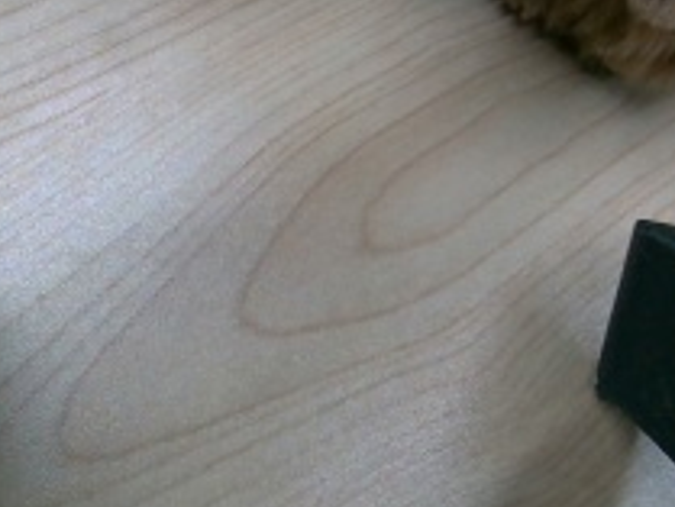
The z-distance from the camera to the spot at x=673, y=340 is 0.084 meters.
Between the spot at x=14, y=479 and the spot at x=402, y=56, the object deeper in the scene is the spot at x=402, y=56.
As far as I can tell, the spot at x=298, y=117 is 0.116 meters from the camera.
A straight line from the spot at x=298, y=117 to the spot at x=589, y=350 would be 0.057 meters long.
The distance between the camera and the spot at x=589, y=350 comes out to 0.109 meters.
